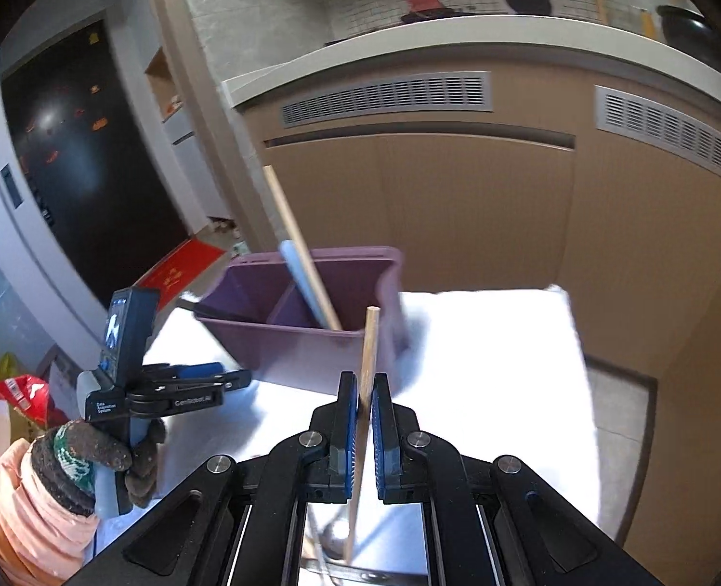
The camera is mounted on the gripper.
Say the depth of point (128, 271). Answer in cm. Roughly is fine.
The camera is separated from point (128, 271) by 181 cm.
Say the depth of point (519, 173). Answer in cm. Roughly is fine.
The camera is separated from point (519, 173) by 48 cm.
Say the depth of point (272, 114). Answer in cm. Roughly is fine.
The camera is separated from point (272, 114) by 76 cm.
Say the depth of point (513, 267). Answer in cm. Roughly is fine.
The camera is separated from point (513, 267) by 64 cm.
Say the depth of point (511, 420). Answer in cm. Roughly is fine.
The camera is separated from point (511, 420) by 21 cm.
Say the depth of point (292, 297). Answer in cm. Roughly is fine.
The camera is separated from point (292, 297) by 26 cm.
